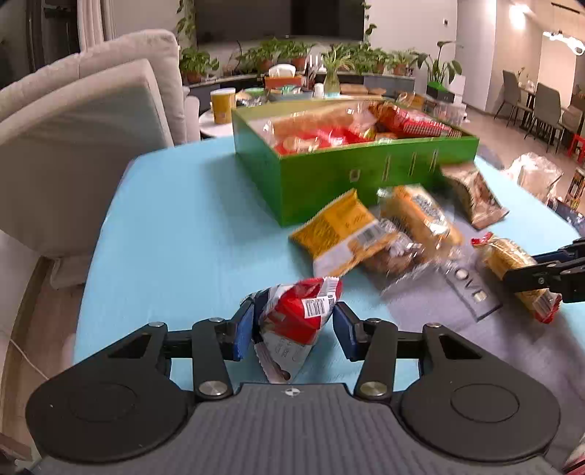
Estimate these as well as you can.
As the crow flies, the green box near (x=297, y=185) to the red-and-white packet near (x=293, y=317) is 12.9 cm.
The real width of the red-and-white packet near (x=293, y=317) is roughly 3.0 cm.
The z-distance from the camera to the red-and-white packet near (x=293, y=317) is 12.9 cm.
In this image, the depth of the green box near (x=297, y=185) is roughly 22.6 cm.
